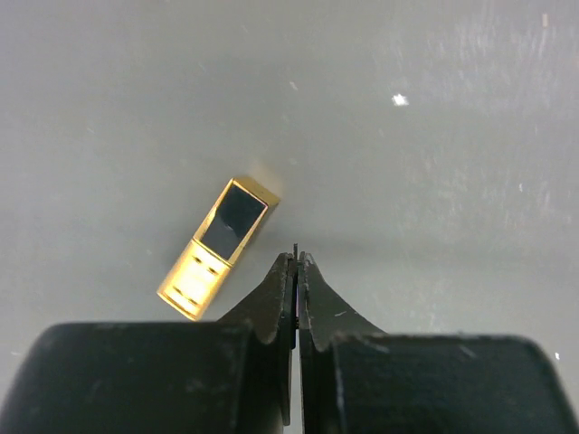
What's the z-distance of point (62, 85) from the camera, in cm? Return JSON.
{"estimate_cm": 19.5}
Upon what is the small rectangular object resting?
On a grey surface.
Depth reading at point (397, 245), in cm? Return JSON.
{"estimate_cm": 17.9}
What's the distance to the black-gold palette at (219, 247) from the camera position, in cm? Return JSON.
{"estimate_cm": 17.5}
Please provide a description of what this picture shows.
The picture shows a small gold rectangular object with a black section lying on a grey surface, with dark gripper fingers visible at the bottom edge.
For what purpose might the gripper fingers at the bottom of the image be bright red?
The gripper fingers are not bright red; they are black.
